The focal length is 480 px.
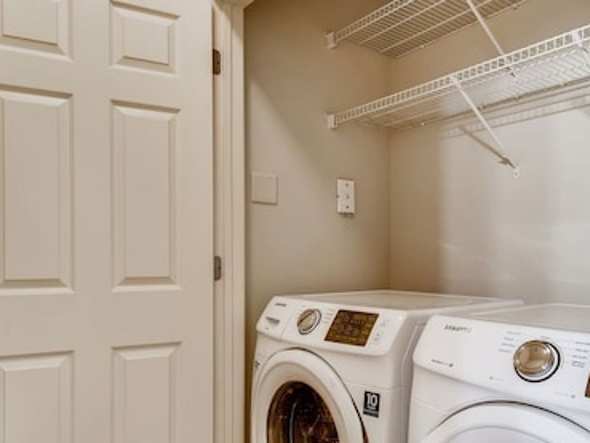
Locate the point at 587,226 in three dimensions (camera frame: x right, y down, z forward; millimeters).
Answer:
(934, 17, 1491)

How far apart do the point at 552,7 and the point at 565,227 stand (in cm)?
74

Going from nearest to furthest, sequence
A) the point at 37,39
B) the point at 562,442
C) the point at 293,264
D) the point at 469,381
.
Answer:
the point at 562,442
the point at 469,381
the point at 37,39
the point at 293,264

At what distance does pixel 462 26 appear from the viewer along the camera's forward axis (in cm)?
193

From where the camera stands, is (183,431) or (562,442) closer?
(562,442)

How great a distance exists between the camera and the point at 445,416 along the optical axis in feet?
3.07

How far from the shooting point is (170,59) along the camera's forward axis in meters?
1.60

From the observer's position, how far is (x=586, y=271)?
1483mm

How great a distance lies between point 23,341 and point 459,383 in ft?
3.78

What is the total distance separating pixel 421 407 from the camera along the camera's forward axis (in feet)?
3.28

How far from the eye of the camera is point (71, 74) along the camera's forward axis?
146cm

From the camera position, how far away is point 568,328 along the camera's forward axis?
34.3 inches

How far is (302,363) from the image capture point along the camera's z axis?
1314mm

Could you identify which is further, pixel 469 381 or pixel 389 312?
pixel 389 312

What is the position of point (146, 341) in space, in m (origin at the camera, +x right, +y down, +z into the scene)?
(-0.46, 0.37, 1.49)

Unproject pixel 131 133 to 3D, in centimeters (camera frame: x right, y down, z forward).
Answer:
(-49, -26, 153)

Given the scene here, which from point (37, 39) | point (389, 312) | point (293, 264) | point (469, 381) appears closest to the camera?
point (469, 381)

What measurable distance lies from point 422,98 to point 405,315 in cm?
90

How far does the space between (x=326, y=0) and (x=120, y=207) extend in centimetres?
126

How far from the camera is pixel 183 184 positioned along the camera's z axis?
159cm

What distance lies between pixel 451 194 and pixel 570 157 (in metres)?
0.48

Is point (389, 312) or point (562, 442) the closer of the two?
point (562, 442)

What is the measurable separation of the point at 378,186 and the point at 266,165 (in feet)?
1.97
